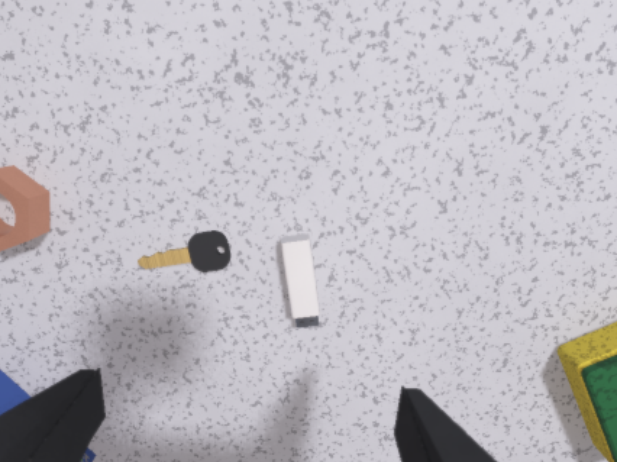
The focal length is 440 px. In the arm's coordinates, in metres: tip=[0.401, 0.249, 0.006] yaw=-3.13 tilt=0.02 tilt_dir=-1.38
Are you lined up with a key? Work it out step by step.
Key: at (194, 254)
Spot straight below the gripper: (271, 287)
Error right in the picture ≈ -0.036 m
Error up in the picture ≈ 0.015 m
Picture right, in the arm's axes = (cos(yaw), sin(yaw)) = (cos(-3.13), sin(-3.13)) = (-1.000, -0.012)
Picture up, in the arm's axes = (-sin(yaw), cos(yaw)) = (0.012, -1.000)
Move = error right × picture right + error up × picture up = -0.036 × (-1.000, -0.012) + 0.015 × (0.012, -1.000) = (0.036, -0.015) m
New position = tip + move = (0.401, 0.249) + (0.036, -0.015) = (0.437, 0.234) m
Length of the move = √(0.036² + (-0.015)²) = 0.039 m
Lined up (within 0.02 m)? 0.039 ≥ 0.02, so no
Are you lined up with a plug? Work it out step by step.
Plug: at (300, 280)
Spot straight below the gripper: (271, 287)
Error right in the picture ≈ 0.014 m
Error up in the picture ≈ 0.009 m
Picture right, in the arm's axes = (cos(yaw), sin(yaw)) = (cos(-3.13), sin(-3.13)) = (-1.000, -0.012)
Picture up, in the arm's axes = (-sin(yaw), cos(yaw)) = (0.012, -1.000)
Move = error right × picture right + error up × picture up = 0.014 × (-1.000, -0.012) + 0.009 × (0.012, -1.000) = (-0.014, -0.009) m
New position = tip + move = (0.401, 0.249) + (-0.014, -0.009) = (0.387, 0.240) m
Length of the move = √((-0.014)² + (-0.009)²) = 0.017 m
Lined up (within 0.02 m)? 0.017 < 0.02, so yes
